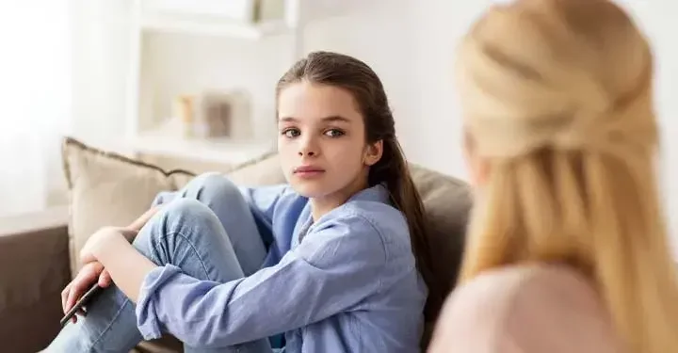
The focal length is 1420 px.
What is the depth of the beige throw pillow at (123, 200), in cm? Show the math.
Opposite edges: (72, 138), (72, 275)
Physical size ≈ 20.7 cm
Apparent size = 275 - 138 = 137 px
Depth = focal length * physical size / apparent size = 1420 * 20.7 / 137 = 214.6 cm
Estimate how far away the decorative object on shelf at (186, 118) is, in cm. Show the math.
Opposite edges: (185, 94), (185, 137)
Physical size ≈ 7.5 cm
Apparent size = 137 - 94 = 43 px
Depth = focal length * physical size / apparent size = 1420 * 7.5 / 43 = 247.7 cm
